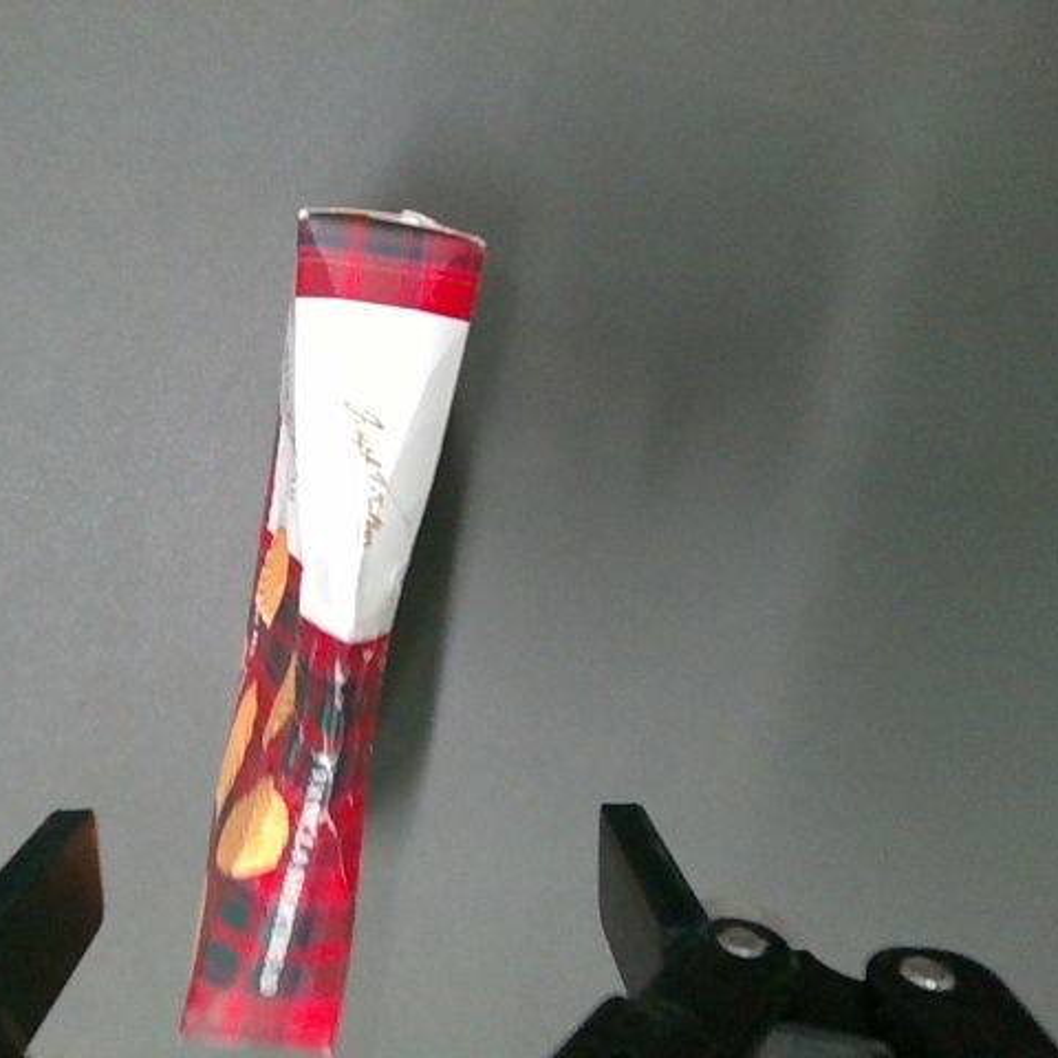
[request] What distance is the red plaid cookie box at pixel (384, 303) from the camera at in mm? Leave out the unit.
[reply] 178
